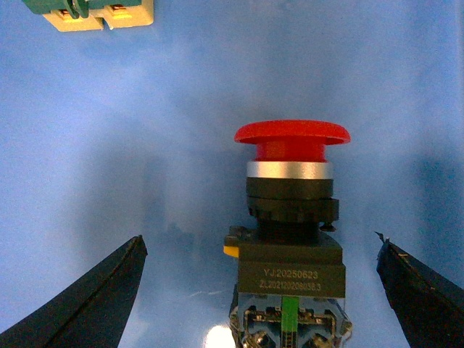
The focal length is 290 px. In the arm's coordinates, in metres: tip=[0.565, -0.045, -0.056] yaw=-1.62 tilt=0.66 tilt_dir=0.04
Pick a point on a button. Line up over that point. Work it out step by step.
Button: pixel (290, 218)
Going straight down, the gripper lands at: (257, 239)
Gap right in the picture ≈ 0.010 m
Gap up in the picture ≈ 0.007 m
Picture right, in the arm's axes = (cos(yaw), sin(yaw)) = (cos(-1.62), sin(-1.62)) = (-0.049, -0.999)
Picture up, in the arm's axes = (-sin(yaw), cos(yaw)) = (0.999, -0.049)
Move = gap right · picture right + gap up · picture up = 0.010 · (-0.049, -0.999) + 0.007 · (0.999, -0.049) = (0.007, -0.010) m
New position = tip + move = (0.565, -0.045) + (0.007, -0.010) = (0.572, -0.055) m
Length of the move = √(0.007² + (-0.010)²) = 0.012 m
Lined up to begin with (within 0.02 m)? 0.012 < 0.02, so yes
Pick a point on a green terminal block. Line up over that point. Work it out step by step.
Green terminal block: pixel (90, 11)
Going straight down, the gripper lands at: (257, 239)
Gap right in the picture ≈ -0.067 m
Gap up in the picture ≈ 0.088 m
Picture right, in the arm's axes = (cos(yaw), sin(yaw)) = (cos(-1.62), sin(-1.62)) = (-0.049, -0.999)
Picture up, in the arm's axes = (-sin(yaw), cos(yaw)) = (0.999, -0.049)
Move = gap right · picture right + gap up · picture up = -0.067 · (-0.049, -0.999) + 0.088 · (0.999, -0.049) = (0.091, 0.063) m
New position = tip + move = (0.565, -0.045) + (0.091, 0.063) = (0.656, 0.018) m
Length of the move = √(0.091² + 0.063²) = 0.111 m
Lined up to begin with (within 0.02 m)? 0.111 ≥ 0.02, so no
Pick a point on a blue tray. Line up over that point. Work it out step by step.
Blue tray: pixel (109, 145)
Going straight down, the gripper lands at: (257, 239)
Gap right in the picture ≈ -0.065 m
Gap up in the picture ≈ 0.038 m
Picture right, in the arm's axes = (cos(yaw), sin(yaw)) = (cos(-1.62), sin(-1.62)) = (-0.049, -0.999)
Picture up, in the arm's axes = (-sin(yaw), cos(yaw)) = (0.999, -0.049)
Move = gap right · picture right + gap up · picture up = -0.065 · (-0.049, -0.999) + 0.038 · (0.999, -0.049) = (0.041, 0.063) m
New position = tip + move = (0.565, -0.045) + (0.041, 0.063) = (0.606, 0.018) m
Length of the move = √(0.041² + 0.063²) = 0.075 m
Lined up to begin with (within 0.02 m)? 0.075 ≥ 0.02, so no
